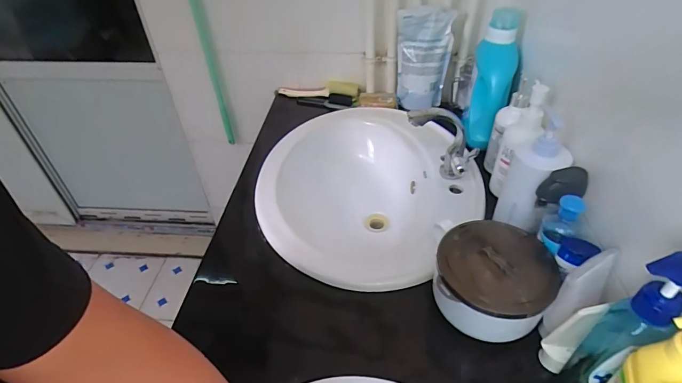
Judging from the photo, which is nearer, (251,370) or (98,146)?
(251,370)

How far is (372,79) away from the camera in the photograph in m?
1.114

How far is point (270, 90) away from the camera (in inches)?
54.13

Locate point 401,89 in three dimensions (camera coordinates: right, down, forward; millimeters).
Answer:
(156, -264, 1012)

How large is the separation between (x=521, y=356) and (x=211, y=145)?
1208 millimetres

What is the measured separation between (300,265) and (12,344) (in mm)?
447

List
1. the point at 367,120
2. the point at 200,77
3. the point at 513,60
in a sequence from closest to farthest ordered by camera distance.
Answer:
the point at 513,60
the point at 367,120
the point at 200,77

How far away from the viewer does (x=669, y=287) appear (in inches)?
13.92

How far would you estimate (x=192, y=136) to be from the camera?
56.69 inches

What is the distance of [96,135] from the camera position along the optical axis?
1.606 metres

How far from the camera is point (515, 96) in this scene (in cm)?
71.4

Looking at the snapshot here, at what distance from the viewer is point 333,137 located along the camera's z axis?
98.4cm

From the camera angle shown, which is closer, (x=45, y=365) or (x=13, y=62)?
(x=45, y=365)

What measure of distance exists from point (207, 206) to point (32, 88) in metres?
0.811

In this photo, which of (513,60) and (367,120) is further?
(367,120)

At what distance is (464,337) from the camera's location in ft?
1.790

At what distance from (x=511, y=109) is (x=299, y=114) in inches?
23.65

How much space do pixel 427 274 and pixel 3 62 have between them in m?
1.793

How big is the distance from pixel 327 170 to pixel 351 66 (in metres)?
0.328

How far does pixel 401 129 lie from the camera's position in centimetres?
100.0

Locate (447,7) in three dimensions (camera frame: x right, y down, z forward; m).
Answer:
(0.228, -0.393, 0.838)

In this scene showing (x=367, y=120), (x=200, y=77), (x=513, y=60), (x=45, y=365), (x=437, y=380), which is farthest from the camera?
(x=200, y=77)

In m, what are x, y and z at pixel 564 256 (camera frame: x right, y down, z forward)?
(0.299, 0.087, 0.524)
